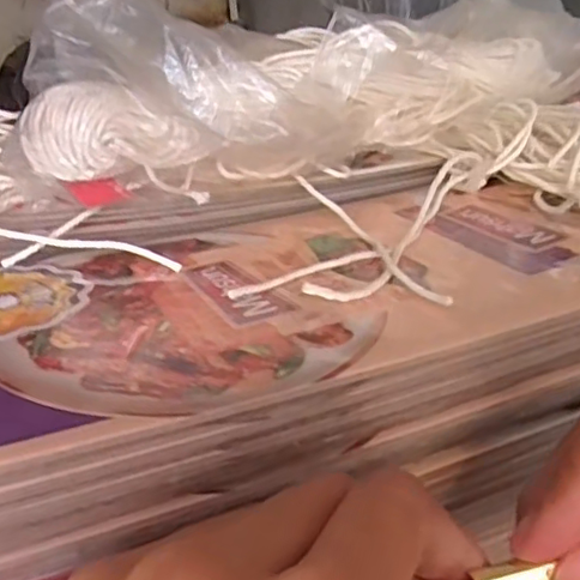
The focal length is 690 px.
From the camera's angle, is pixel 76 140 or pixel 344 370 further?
pixel 76 140

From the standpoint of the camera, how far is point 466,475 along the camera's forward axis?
0.192 metres

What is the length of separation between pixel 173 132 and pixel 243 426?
0.448 ft

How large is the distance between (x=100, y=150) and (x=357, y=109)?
0.117m

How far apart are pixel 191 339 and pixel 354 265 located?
0.069m

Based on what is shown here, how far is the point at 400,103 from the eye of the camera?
0.315 meters

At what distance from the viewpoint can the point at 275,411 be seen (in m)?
0.163

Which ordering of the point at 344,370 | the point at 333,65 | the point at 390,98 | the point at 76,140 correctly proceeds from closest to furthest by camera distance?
the point at 344,370 → the point at 76,140 → the point at 333,65 → the point at 390,98

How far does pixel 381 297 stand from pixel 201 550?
4.39 inches

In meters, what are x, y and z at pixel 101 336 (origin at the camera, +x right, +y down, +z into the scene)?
(-0.053, 0.013, 0.193)

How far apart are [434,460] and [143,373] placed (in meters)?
0.080

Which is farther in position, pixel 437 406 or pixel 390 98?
pixel 390 98

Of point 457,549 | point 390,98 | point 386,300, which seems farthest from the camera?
point 390,98

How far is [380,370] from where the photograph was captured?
6.89 inches

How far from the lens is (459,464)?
190mm

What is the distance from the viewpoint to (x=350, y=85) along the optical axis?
290 mm

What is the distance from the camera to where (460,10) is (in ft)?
1.071

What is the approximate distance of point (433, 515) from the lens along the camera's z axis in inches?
5.49

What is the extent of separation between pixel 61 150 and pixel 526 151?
0.606 ft

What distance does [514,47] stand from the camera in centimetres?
35.0

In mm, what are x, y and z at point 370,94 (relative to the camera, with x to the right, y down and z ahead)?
(37, -89, 313)

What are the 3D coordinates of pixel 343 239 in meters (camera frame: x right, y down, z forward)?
(0.020, -0.019, 0.260)

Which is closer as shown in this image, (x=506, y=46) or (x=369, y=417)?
(x=369, y=417)
